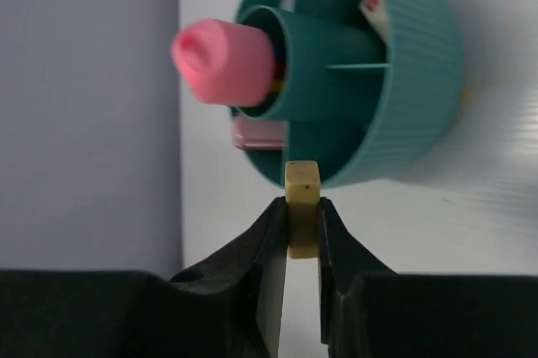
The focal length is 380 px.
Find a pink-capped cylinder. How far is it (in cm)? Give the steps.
Position in the image: (224, 59)
Endpoints: (172, 54), (273, 71)
Apparent span = sqrt((273 - 172)^2 + (71 - 54)^2) = 102 px
True span ≈ 4.9 cm
Depth = focal length * true span / apparent span = 380 * 4.9 / 102 = 18.3 cm
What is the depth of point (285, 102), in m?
0.20
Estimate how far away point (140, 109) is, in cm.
57.2
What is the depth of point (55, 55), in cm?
49.4
